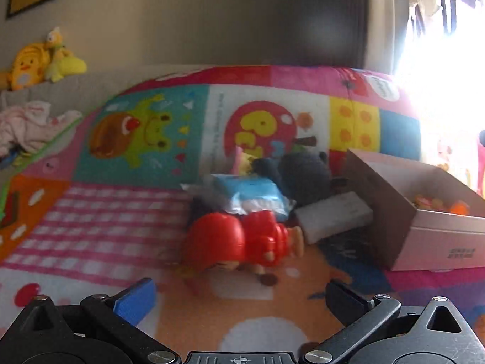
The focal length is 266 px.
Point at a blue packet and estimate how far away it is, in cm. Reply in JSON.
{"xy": [249, 190], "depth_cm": 24.7}
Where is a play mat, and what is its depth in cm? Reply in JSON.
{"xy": [96, 222], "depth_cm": 27.8}
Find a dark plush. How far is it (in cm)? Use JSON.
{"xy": [306, 172], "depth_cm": 29.5}
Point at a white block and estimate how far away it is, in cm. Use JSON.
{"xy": [335, 215], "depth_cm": 26.7}
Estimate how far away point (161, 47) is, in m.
1.02
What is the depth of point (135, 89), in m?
0.42
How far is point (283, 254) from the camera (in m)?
0.21
